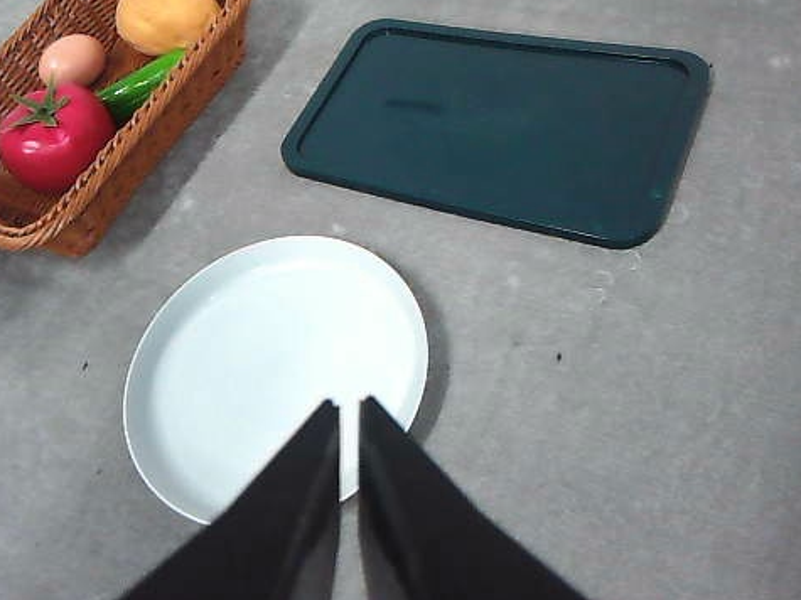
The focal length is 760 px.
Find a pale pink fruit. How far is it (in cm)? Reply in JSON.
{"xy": [75, 59], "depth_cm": 62.5}
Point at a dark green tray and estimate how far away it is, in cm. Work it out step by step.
Position in the image: (501, 125)
Edge pixels: (325, 79), (685, 158)
Span in pixels = √((685 − 325)² + (158 − 79)²) = 369 px
True span ≈ 26.8 cm
Depth = focal length × true span ÷ span in pixels = 760 × 26.8 ÷ 369 = 55.2 cm
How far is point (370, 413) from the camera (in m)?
0.115
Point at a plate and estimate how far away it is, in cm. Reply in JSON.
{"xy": [274, 369], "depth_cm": 45.7}
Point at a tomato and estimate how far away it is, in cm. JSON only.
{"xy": [54, 137], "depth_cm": 54.0}
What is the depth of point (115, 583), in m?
0.411
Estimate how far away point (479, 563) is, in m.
0.075
